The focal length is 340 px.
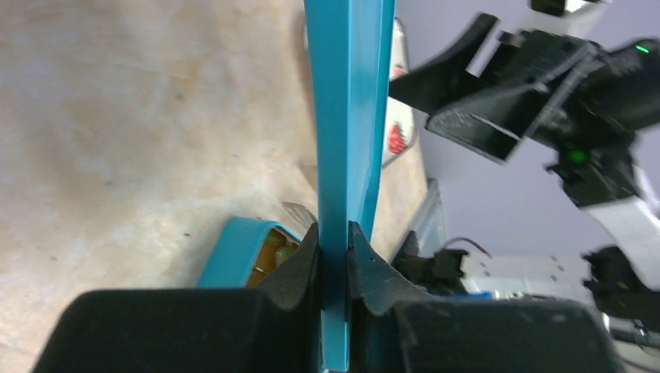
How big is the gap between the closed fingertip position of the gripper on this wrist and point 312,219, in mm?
338

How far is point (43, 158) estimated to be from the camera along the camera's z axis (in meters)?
0.231

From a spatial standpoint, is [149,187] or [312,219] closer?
[149,187]

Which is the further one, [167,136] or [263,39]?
[263,39]

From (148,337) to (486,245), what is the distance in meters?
1.055

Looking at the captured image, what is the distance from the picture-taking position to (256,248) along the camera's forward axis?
31.5 cm

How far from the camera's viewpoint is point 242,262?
312 millimetres

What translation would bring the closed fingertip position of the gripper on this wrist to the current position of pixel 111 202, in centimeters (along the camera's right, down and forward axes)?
(-17.9, -0.7, 11.8)

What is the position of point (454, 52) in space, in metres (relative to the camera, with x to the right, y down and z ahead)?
(0.107, -0.122, 0.303)

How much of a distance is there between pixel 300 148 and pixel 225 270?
202 millimetres

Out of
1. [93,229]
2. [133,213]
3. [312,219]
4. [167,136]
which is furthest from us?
[312,219]

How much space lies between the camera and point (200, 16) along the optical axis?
32.8 cm

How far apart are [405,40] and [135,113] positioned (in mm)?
600

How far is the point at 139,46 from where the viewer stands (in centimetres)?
28.1

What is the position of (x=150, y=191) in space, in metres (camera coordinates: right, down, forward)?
(-0.162, 0.004, 0.292)

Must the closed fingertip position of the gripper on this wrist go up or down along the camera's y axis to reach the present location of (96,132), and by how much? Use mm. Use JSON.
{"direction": "up", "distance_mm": 61}

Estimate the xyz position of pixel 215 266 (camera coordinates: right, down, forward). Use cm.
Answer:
(-11.8, 7.8, 32.8)

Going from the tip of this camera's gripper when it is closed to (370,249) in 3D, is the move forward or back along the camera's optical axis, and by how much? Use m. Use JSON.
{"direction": "back", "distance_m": 0.039}

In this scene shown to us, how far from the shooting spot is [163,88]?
0.981ft

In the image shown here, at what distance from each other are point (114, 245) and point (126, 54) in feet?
0.513

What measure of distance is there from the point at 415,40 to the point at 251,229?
62.2 centimetres

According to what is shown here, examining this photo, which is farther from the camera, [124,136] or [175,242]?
[175,242]

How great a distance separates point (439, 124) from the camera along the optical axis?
0.809 ft

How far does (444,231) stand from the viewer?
3.312ft

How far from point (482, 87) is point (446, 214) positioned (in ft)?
2.391

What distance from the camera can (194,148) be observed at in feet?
1.073

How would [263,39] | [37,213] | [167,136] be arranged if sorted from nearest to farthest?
1. [37,213]
2. [167,136]
3. [263,39]
